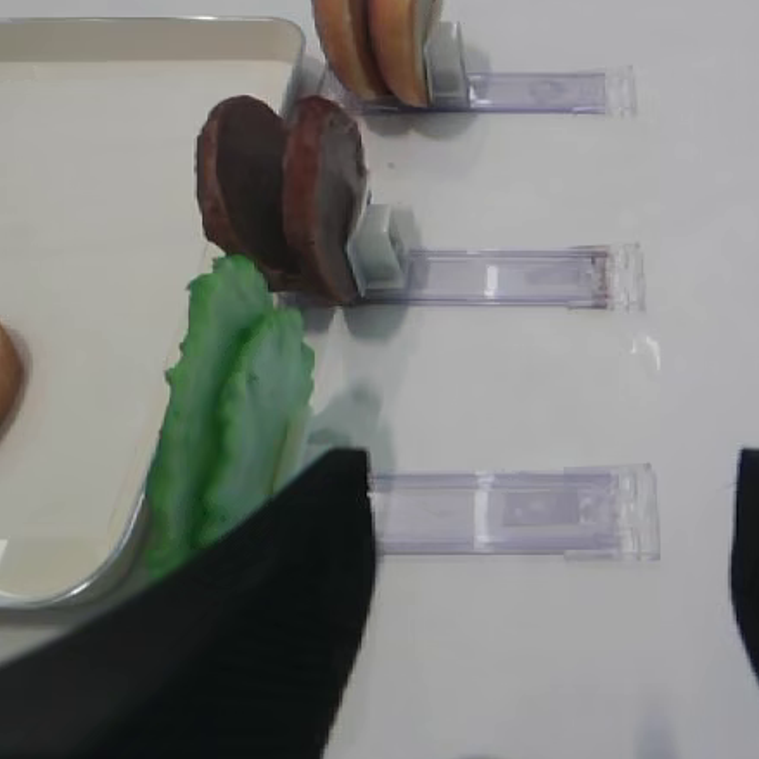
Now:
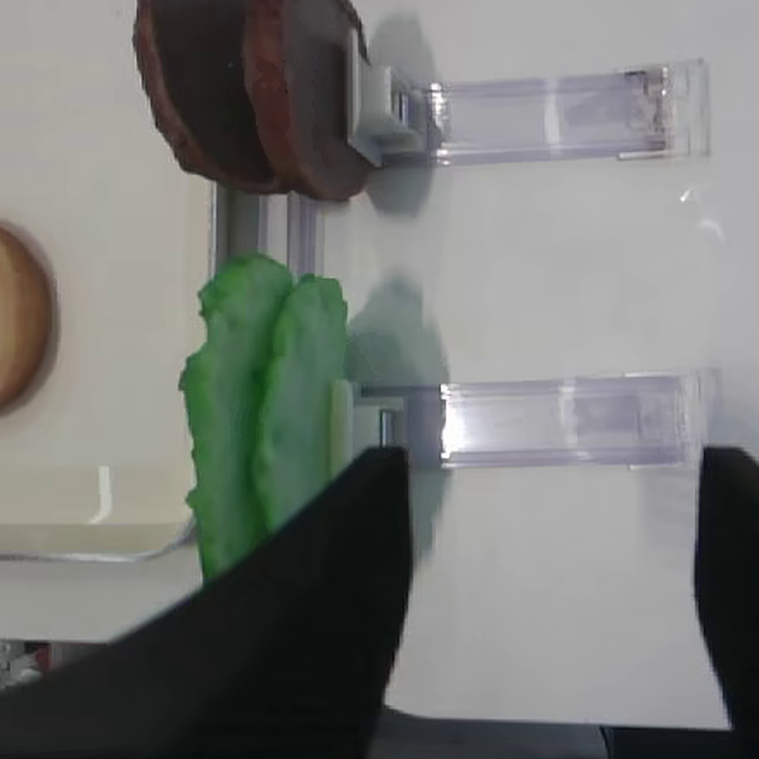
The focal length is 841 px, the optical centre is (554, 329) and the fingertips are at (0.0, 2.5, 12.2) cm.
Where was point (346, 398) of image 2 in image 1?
[302, 433]
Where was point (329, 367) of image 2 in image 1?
[290, 403]
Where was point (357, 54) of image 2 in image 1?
[364, 202]
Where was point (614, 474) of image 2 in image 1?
[549, 563]
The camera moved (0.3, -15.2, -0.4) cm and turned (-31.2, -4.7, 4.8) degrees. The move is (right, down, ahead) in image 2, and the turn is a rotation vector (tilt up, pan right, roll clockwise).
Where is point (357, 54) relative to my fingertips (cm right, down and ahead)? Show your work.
Same point in image 1: (364, 202)
Lens distortion: small
Corrected for the turn = (364, 202) rotated by (31.2, 4.7, -4.8) degrees = (360, -342)
Parallax in y = -342 − 54 = -396 px
Pixels from centre = -342 − 329 = -671 px
Depth = (focal length × move down − pixels from centre × move ahead) ÷ parallax = (841 × (-15.2) − (-671) × (-0.4)) ÷ (-396) = (-12783.2 − 268.4) ÷ (-396) = -13051.6 ÷ (-396) = 33.0 cm
Right of the camera = (x − centre x) × depth ÷ focal length = (357 − 554) × 33.0 ÷ 841 = -7.7 cm
Down from the camera = (y − centre y) × depth ÷ focal length = (54 − 329) × 33.0 ÷ 841 = -10.8 cm
From the fingertips = (right, down, depth) − fingertips = (-7.7, -10.8, 33.0) − (0.0, 2.5, 12.2) = (-7.7, -13.3, 20.8) cm
Between the fingers? no
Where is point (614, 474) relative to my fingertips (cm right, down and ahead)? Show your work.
Same point in image 1: (549, 563)
Lens distortion: small
Corrected for the turn = (549, 563) rotated by (31.2, 4.7, -4.8) degrees = (620, 90)
Parallax in y = 90 − 474 = -384 px
Pixels from centre = 90 − 329 = -239 px
Depth = (focal length × move down − pixels from centre × move ahead) ÷ parallax = (841 × (-15.2) − (-239) × (-0.4)) ÷ (-384) = (-12783.2 − 95.6) ÷ (-384) = -12878.8 ÷ (-384) = 33.5 cm
Right of the camera = (x − centre x) × depth ÷ focal length = (614 − 554) × 33.5 ÷ 841 = 2.4 cm
Down from the camera = (y − centre y) × depth ÷ focal length = (474 − 329) × 33.5 ÷ 841 = 5.8 cm
From the fingertips = (right, down, depth) − fingertips = (2.4, 5.8, 33.5) − (0.0, 2.5, 12.2) = (2.4, 3.3, 21.3) cm
Between the fingers? no
